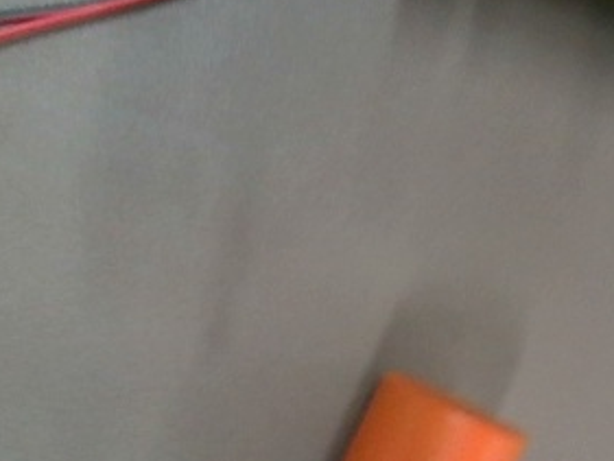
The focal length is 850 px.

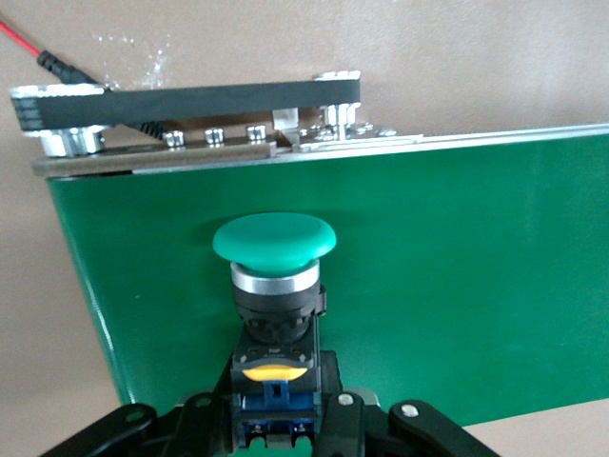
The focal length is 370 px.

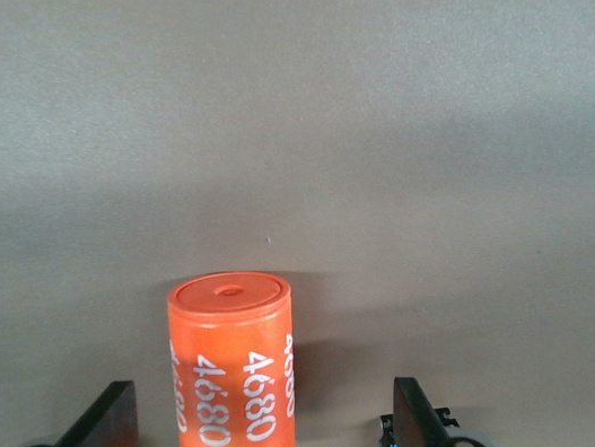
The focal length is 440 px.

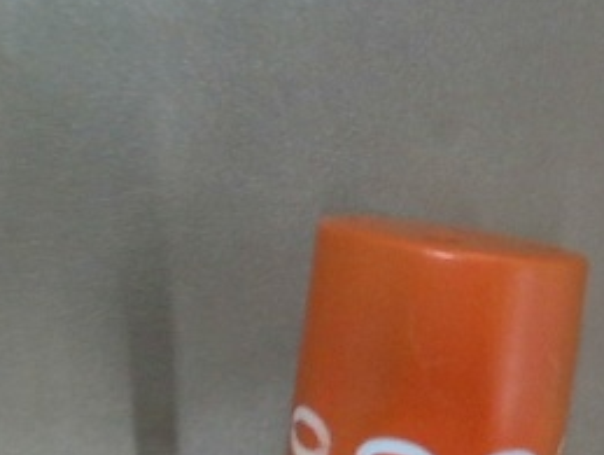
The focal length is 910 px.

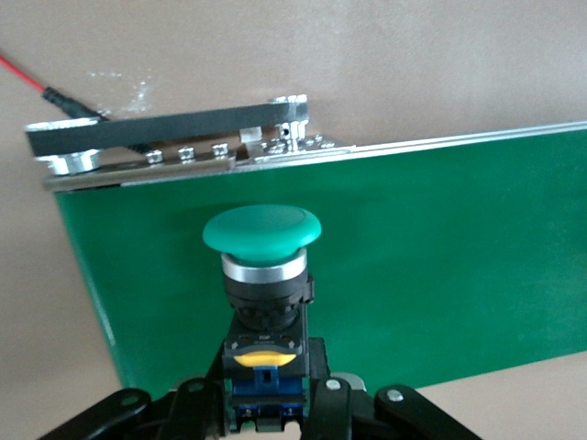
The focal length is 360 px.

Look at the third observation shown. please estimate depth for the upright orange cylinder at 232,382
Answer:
6.0 in
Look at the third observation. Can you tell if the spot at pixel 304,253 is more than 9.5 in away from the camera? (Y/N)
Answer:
N
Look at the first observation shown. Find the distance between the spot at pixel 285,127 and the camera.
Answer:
9.6 in
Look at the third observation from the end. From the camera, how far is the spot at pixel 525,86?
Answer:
6.9 in
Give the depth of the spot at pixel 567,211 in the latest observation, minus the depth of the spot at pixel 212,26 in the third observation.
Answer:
1.1 in
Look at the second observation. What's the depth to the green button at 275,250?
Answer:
4.4 in
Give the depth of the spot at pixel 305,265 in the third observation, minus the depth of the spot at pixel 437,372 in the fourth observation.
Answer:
2.2 in
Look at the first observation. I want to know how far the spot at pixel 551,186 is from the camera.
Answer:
10.2 in
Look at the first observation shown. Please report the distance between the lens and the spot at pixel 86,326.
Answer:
9.3 in
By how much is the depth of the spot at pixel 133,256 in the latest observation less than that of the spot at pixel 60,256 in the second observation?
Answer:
1.4 in
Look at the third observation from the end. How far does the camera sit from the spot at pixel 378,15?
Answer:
6.6 in
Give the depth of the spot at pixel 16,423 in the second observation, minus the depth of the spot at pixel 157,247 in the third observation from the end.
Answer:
1.8 in
